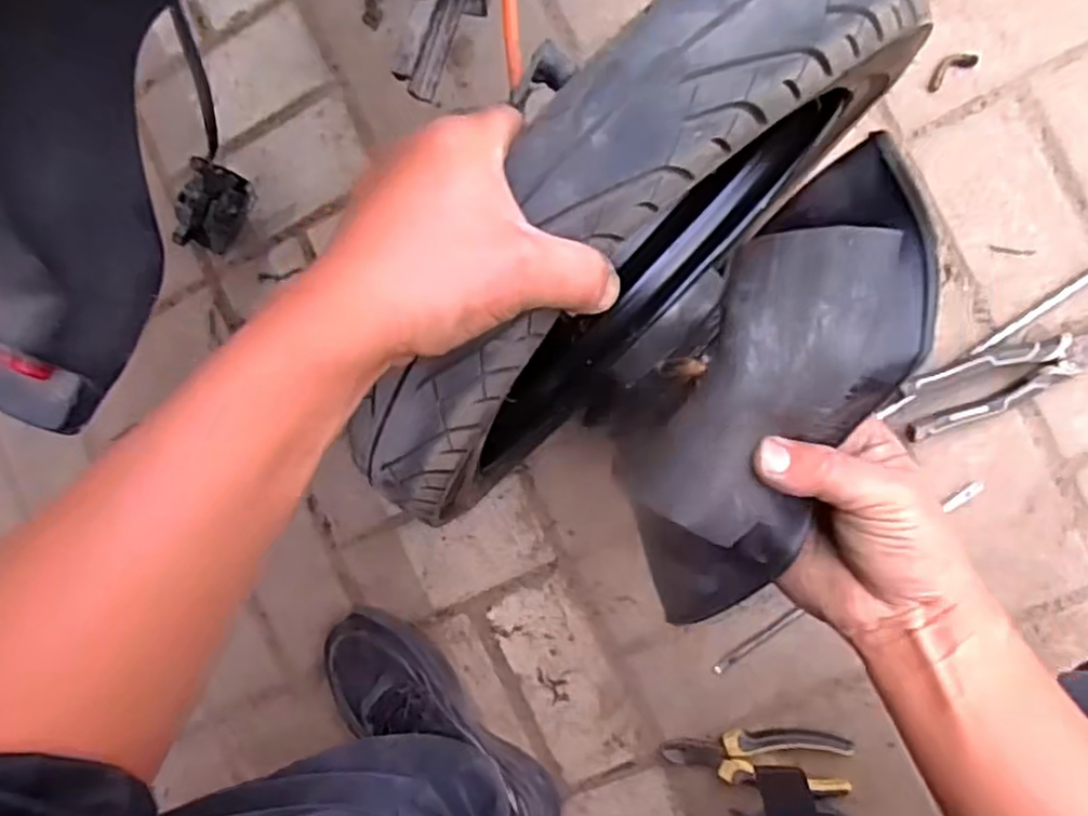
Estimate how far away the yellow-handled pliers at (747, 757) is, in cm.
63.3
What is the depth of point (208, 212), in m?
0.651
